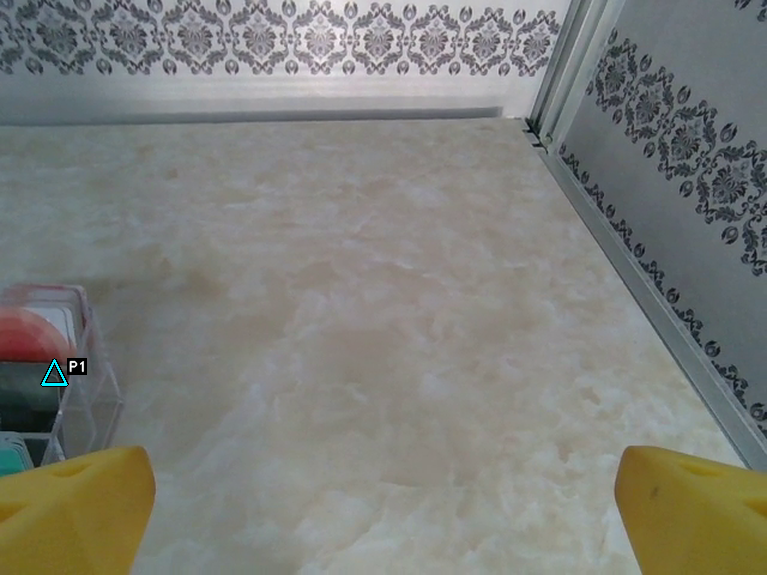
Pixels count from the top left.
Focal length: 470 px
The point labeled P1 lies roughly 0.210 m from the fingertips.
